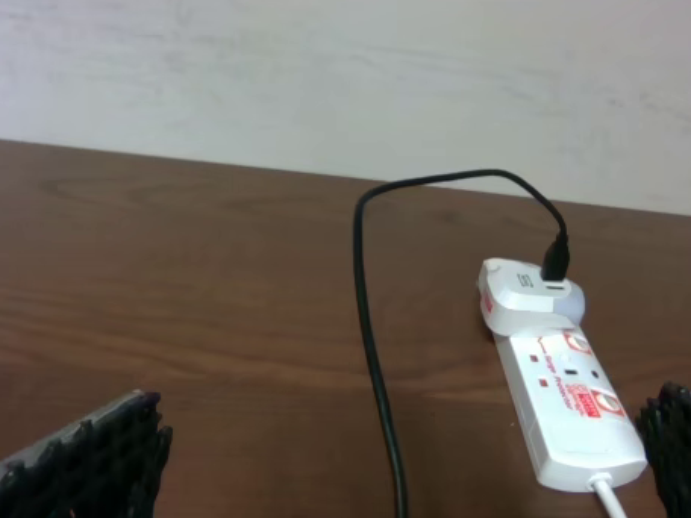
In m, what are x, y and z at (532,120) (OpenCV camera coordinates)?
(0.225, -0.166, 0.569)

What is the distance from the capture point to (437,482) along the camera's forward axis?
0.26 meters

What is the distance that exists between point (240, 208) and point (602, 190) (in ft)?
1.48

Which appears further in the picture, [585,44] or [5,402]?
[585,44]

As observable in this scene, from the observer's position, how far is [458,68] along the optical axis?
54.5 centimetres

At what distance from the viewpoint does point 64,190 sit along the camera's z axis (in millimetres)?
531

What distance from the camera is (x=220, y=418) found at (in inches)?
11.60

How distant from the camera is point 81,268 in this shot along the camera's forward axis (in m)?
0.41

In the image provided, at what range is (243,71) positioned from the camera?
1.856 feet

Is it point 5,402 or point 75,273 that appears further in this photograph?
point 75,273

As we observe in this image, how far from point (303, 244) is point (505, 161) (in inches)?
11.51

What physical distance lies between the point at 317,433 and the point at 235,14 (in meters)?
0.45

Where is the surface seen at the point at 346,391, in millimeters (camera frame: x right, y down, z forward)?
(1, 85, 317)

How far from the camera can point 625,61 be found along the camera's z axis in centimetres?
52.5

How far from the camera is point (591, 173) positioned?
59.8 centimetres

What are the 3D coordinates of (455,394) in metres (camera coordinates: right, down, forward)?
(0.073, 0.089, 0.318)

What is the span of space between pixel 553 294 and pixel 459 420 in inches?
4.31

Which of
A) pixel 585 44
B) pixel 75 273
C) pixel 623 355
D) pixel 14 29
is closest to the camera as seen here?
pixel 623 355

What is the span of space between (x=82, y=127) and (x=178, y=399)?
0.44 m

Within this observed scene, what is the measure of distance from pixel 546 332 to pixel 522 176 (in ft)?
1.08

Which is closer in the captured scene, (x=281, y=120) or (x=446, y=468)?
(x=446, y=468)

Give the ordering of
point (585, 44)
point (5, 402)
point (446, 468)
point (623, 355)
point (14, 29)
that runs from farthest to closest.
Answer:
point (14, 29) → point (585, 44) → point (623, 355) → point (5, 402) → point (446, 468)

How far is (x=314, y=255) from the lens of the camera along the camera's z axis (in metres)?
0.45
